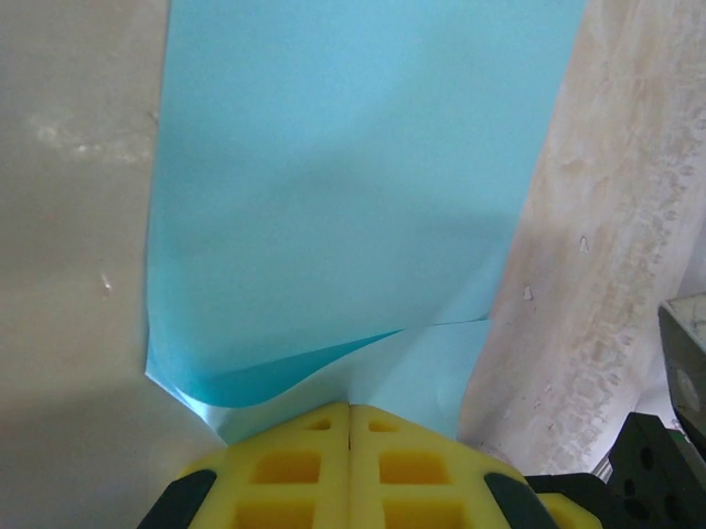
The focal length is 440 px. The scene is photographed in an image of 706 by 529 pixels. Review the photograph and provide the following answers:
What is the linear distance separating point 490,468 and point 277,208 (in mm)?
51

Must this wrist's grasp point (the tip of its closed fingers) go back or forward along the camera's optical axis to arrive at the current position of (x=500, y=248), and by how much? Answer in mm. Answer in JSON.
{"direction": "forward", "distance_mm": 31}

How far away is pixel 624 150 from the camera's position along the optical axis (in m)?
0.191

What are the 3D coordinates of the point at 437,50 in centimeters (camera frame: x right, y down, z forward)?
(1.7, -4.1, 8.1)

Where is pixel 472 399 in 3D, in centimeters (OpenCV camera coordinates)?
(4.3, 4.4, 14.5)

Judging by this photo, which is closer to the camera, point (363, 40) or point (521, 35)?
point (363, 40)

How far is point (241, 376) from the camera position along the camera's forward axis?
0.231 feet

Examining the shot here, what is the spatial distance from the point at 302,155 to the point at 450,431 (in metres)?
0.107

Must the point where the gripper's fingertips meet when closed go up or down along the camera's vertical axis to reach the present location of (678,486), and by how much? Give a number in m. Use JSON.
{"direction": "down", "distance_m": 0.027}

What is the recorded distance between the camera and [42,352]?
0.162ft

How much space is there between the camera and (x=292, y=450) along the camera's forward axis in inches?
2.82

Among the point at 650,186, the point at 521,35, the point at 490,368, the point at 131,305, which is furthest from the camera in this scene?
the point at 650,186

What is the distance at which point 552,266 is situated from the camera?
6.46 inches

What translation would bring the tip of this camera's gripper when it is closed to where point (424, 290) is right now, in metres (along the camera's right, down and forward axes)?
(0.018, -0.029, 0.008)

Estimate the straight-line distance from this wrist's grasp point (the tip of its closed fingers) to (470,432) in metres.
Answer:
0.078

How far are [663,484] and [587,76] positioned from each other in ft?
0.410

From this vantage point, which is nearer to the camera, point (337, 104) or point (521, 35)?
point (337, 104)

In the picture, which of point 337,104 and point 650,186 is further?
point 650,186

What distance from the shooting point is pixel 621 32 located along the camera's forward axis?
147mm

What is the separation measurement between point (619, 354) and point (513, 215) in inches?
10.96

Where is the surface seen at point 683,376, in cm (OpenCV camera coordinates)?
(8.0, 2.6, 10.2)

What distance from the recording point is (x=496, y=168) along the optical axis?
0.110 meters

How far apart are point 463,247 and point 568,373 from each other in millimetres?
164

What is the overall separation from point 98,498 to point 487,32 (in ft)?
0.355

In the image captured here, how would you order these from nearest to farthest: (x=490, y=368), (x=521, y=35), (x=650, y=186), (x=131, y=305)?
(x=131, y=305) < (x=521, y=35) < (x=490, y=368) < (x=650, y=186)

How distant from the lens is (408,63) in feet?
0.251

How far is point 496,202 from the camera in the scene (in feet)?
0.378
